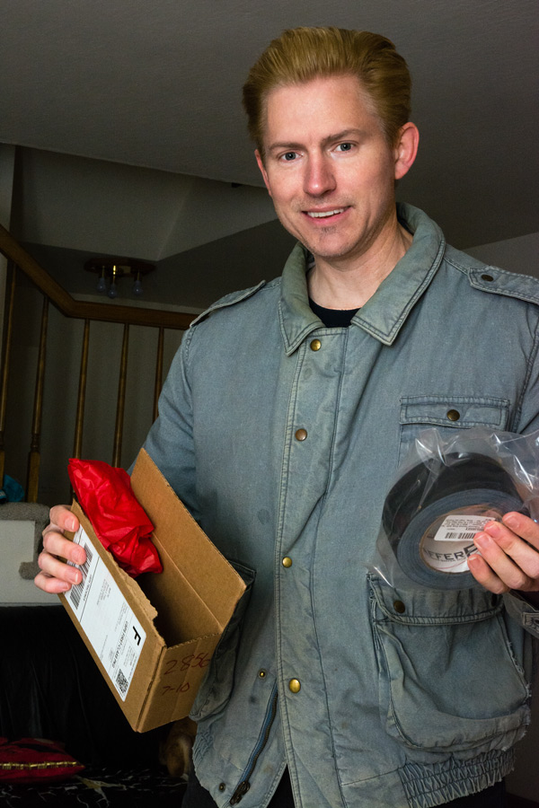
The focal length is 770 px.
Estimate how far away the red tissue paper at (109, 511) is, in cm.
91.2
